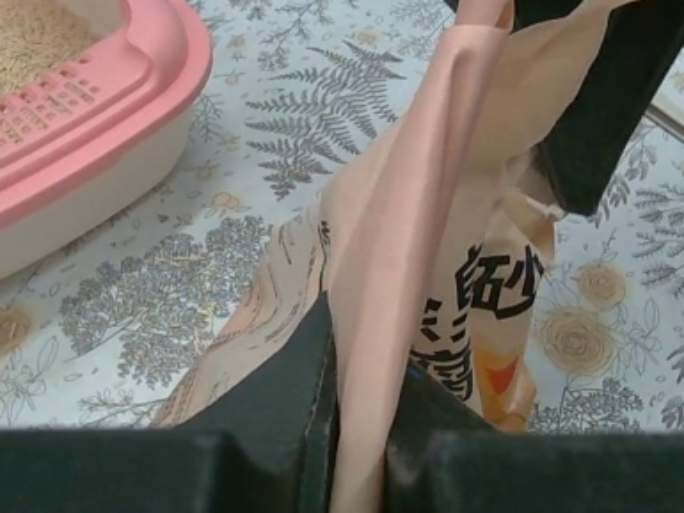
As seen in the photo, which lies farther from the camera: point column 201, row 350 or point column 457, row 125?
point column 201, row 350

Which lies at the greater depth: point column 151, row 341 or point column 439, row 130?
point column 151, row 341

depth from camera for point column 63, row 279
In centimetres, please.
approximately 39.7 centimetres

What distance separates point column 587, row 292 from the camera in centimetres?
approximately 39.6 centimetres

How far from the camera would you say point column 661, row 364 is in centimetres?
approximately 37.1 centimetres

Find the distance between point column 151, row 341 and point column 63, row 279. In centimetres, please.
approximately 6.8 centimetres

